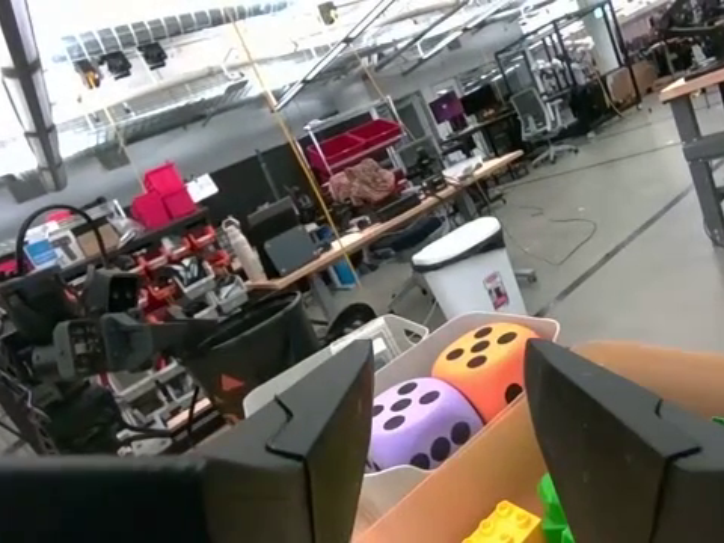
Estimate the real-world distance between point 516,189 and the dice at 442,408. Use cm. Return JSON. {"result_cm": 517.2}
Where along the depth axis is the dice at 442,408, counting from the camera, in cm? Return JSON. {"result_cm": 33.4}
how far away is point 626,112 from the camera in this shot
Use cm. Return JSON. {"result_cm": 557.3}
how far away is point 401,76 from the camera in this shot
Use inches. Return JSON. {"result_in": 201.7}
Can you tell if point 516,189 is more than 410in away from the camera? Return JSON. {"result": false}
